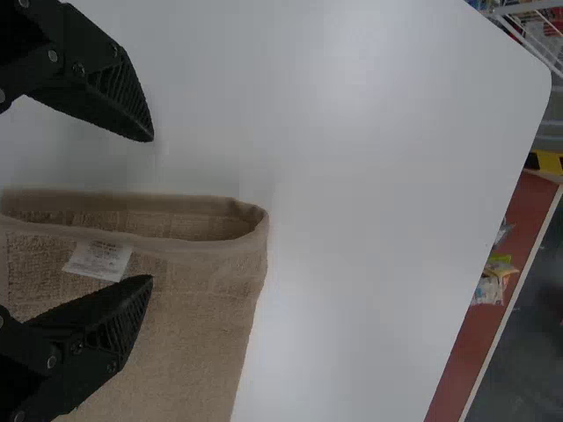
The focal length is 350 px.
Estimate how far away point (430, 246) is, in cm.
38.3
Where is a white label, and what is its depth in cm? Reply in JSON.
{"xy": [98, 259], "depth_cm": 19.7}
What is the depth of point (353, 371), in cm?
38.4
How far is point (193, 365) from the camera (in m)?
0.252
